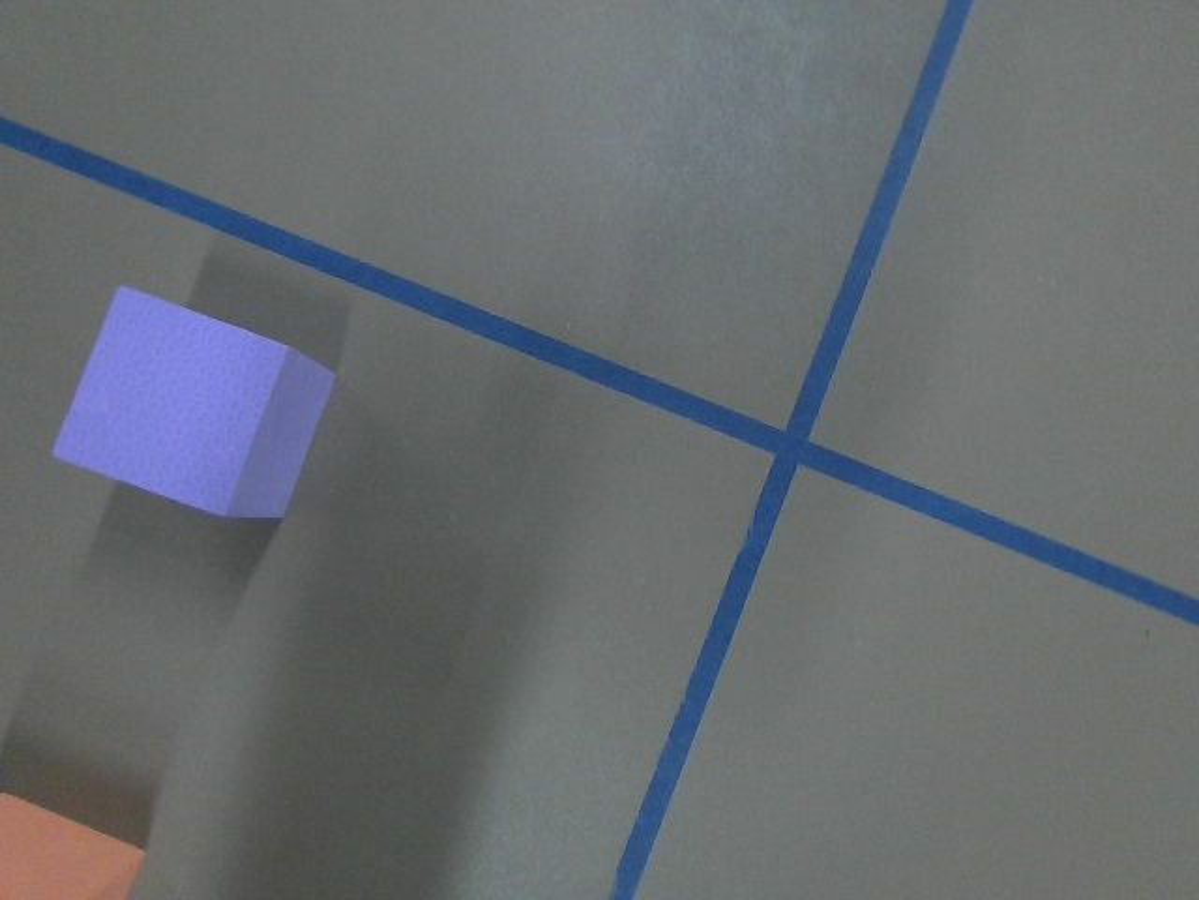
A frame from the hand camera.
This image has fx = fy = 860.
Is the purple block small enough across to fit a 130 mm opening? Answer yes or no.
Yes
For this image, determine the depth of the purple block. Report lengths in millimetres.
286 mm
